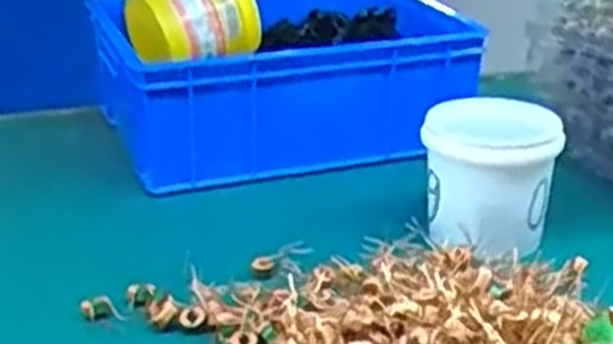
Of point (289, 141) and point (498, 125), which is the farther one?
point (289, 141)

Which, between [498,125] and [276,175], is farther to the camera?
[276,175]

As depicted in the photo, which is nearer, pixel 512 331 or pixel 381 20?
pixel 512 331

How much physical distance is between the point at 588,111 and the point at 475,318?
0.44 metres

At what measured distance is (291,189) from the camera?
1080 millimetres

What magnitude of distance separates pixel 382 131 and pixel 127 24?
0.33 meters

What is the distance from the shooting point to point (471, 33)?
107.1 centimetres

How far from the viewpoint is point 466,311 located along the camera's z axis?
0.67 m

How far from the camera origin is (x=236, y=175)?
106.2 centimetres

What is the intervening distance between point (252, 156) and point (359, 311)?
1.332 ft

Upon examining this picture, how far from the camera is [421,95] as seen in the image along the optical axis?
43.27 inches

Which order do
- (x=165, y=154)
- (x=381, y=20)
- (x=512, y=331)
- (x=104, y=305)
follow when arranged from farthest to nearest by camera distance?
(x=381, y=20) > (x=165, y=154) > (x=104, y=305) > (x=512, y=331)

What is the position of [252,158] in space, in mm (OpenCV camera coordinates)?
(-59, -14, 1065)

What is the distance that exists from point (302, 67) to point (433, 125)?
19.7 cm

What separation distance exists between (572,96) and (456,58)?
13.3 centimetres

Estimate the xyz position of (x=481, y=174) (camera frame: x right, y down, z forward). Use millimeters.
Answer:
(155, 2, 859)

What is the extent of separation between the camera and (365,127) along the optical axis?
3.595 ft

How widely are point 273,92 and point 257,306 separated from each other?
1.069ft

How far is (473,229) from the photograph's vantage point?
853 mm

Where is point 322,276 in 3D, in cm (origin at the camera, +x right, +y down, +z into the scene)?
(1.4, 9.0, 84.3)

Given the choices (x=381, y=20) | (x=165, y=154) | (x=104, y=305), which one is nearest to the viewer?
(x=104, y=305)

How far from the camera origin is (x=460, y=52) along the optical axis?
107.9cm

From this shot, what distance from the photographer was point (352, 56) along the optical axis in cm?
104.1
